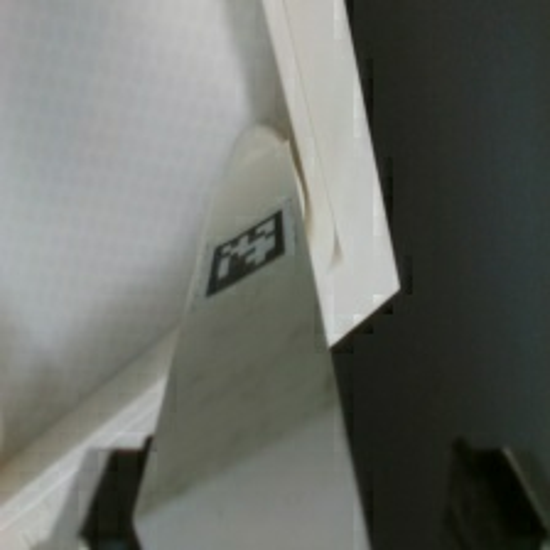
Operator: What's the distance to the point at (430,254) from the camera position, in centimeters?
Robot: Approximately 20.5 centimeters.
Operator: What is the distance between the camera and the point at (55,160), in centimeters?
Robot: Roughly 17.2 centimeters from the viewpoint.
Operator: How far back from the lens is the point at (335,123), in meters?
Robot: 0.155 meters from the camera.
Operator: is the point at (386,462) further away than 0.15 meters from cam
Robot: yes
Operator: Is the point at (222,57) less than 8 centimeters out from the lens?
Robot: no
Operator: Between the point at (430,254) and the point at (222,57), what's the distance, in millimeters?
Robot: ~120 millimeters
